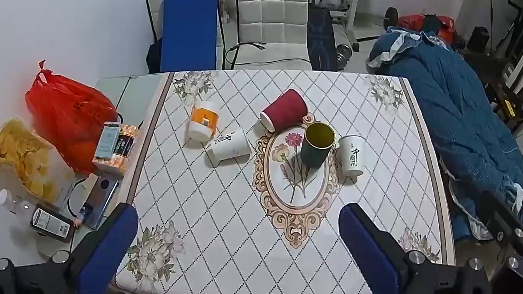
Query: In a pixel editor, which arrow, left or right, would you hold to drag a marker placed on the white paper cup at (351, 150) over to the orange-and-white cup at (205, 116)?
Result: Left.
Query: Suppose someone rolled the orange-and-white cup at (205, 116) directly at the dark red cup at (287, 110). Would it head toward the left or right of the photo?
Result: Right.
